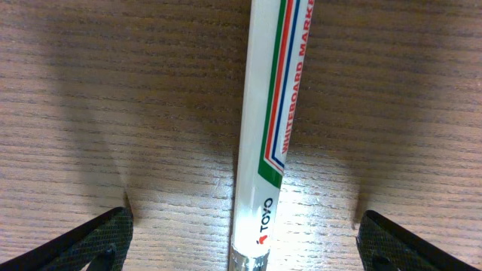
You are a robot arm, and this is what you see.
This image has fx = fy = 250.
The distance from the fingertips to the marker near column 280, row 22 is 0.072 m.
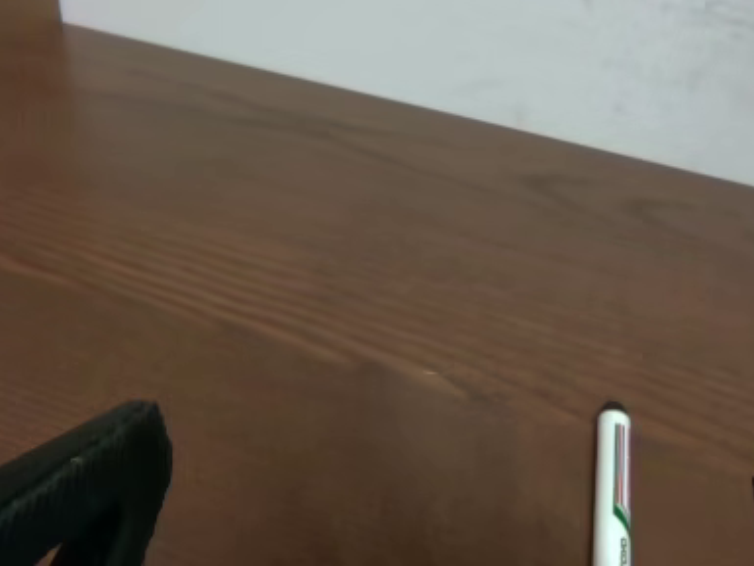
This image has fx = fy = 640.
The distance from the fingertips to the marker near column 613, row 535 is 0.197 m.
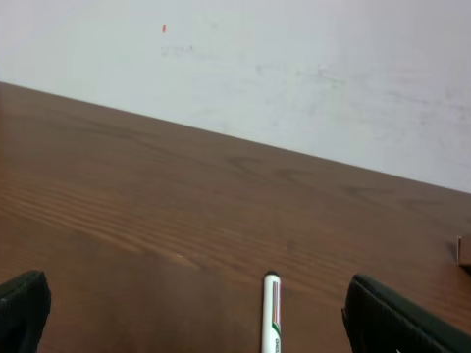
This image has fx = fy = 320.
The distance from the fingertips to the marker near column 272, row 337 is 0.197 m.
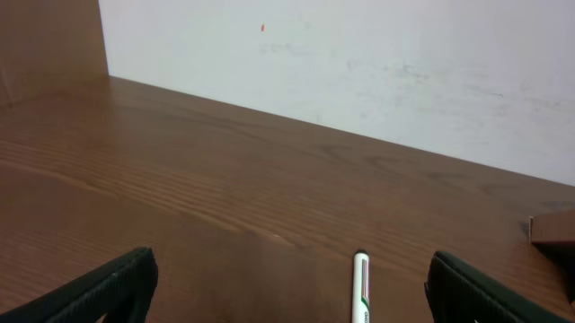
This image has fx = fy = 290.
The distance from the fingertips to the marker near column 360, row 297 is 0.204 m.
